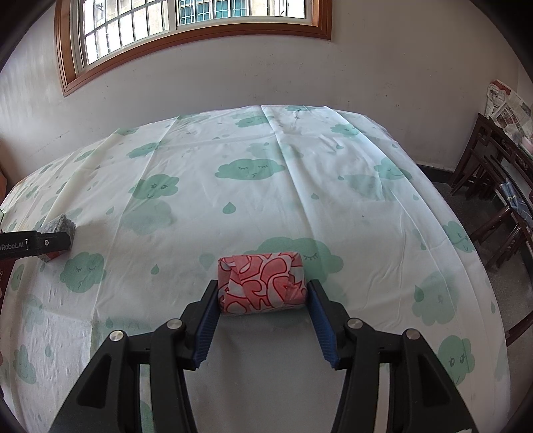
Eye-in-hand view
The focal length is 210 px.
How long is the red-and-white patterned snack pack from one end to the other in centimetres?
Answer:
4.7 cm
